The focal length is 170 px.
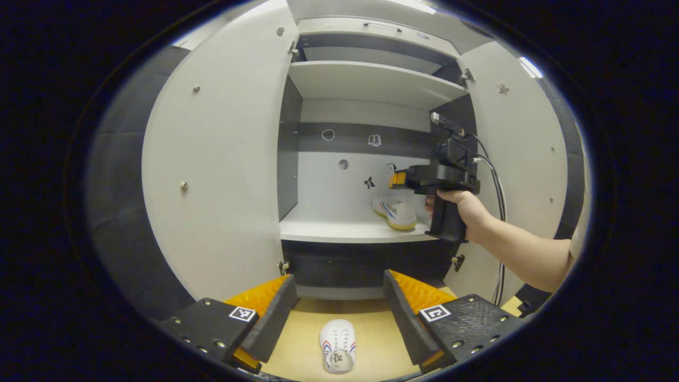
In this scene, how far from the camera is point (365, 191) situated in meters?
0.585

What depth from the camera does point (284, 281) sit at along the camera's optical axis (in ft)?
0.393

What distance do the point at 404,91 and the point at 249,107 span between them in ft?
1.489

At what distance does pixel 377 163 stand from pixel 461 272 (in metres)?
0.480

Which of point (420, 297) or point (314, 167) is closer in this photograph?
point (420, 297)

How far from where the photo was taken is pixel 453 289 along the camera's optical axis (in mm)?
317

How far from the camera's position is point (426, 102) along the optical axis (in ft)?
1.484

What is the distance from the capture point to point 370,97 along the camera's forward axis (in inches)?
19.34

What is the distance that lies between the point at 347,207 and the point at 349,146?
0.776 ft

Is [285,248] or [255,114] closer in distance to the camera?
[255,114]

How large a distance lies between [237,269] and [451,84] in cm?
66.1

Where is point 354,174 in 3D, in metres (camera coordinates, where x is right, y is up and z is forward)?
(0.052, 0.070, 0.572)

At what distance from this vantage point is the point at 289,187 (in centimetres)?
48.8

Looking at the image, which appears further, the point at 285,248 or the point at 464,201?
the point at 285,248

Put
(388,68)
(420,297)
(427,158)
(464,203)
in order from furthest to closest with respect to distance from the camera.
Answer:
(427,158), (388,68), (464,203), (420,297)

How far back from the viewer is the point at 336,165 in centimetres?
56.2

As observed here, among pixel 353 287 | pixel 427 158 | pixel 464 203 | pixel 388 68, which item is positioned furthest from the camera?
pixel 427 158

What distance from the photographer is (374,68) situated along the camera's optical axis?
30.6 cm

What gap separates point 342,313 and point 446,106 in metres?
0.838

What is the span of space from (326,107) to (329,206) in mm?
393

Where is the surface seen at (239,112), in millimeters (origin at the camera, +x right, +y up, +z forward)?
(-134, 123, 173)

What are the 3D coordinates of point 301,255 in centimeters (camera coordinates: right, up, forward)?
(-14.1, -26.1, 57.3)

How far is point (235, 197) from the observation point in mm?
197
